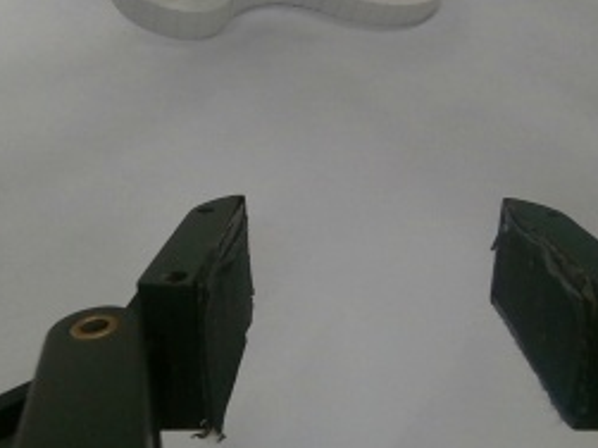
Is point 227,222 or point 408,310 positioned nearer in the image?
point 227,222

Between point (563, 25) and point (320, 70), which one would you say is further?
point (563, 25)

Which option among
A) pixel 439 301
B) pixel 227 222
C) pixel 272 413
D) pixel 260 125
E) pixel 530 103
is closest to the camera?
pixel 227 222

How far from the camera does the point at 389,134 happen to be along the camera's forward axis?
267 millimetres

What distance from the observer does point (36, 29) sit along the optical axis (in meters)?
0.234

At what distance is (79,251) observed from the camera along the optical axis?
0.605 ft

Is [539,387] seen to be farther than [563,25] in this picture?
No

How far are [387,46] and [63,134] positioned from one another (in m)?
0.190

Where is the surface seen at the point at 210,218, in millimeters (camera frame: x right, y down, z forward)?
(-17, -1, 101)

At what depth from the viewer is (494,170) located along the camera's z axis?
0.278 m

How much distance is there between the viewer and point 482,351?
0.211m

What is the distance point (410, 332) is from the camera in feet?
0.675

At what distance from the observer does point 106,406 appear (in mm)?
62

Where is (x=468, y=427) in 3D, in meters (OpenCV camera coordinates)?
(0.065, 0.078, 0.190)

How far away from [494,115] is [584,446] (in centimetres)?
19.0

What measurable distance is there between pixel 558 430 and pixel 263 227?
0.147m

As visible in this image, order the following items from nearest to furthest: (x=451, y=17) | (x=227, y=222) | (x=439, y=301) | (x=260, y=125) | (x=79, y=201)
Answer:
(x=227, y=222), (x=79, y=201), (x=439, y=301), (x=260, y=125), (x=451, y=17)

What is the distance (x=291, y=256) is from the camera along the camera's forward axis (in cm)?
20.9

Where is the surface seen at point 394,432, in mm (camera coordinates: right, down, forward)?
(34, 75, 181)

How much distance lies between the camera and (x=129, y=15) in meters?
0.254

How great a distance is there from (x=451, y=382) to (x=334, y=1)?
0.222m

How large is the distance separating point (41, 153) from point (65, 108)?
0.025 meters

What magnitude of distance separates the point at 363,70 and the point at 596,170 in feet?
0.523
